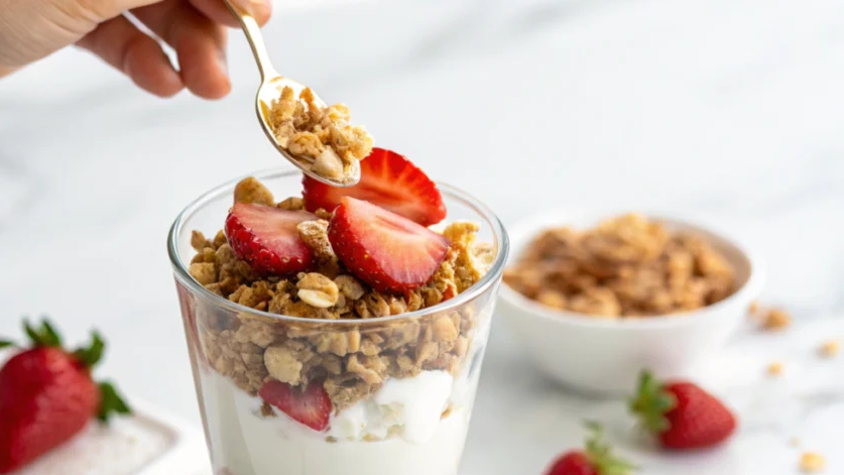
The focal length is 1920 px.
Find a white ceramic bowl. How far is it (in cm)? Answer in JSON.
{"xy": [622, 338], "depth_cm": 70.4}
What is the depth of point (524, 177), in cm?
92.1
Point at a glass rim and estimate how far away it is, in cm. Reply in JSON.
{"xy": [377, 319], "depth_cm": 49.7}
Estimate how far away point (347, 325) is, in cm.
49.6
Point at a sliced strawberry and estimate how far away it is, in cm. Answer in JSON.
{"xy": [383, 189], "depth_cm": 53.9}
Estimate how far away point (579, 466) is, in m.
0.661
